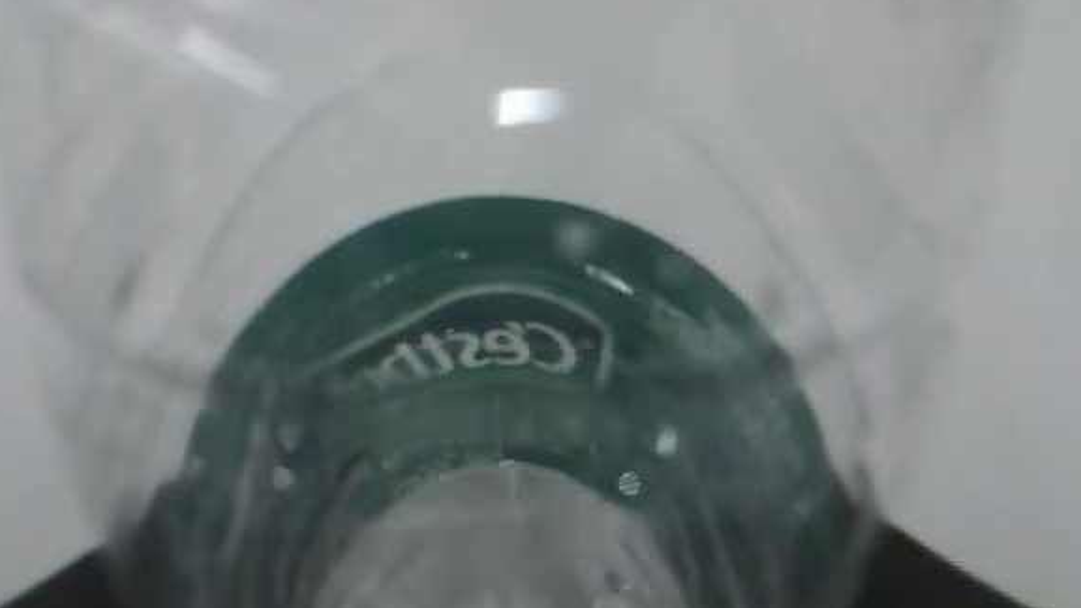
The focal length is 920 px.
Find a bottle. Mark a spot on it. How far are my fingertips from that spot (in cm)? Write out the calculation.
Where the fingertips would meet: at (494, 418), depth ≈ 12.1 cm
Bottle: at (567, 47), depth ≈ 31.1 cm
Ahead = object depth - fingertip depth = 31.1 - 12.1 = 19.0 cm
Right of the fingertips ≈ 2.3 cm
Down from the fingertips ≈ -8.5 cm
Total distance = √(ahead² + right² + down²) = √(19.0² + 2.3² + (-8.5)²) = 20.9 cm
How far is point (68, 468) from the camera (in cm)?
17.0
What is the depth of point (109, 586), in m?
0.074
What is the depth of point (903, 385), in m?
0.178
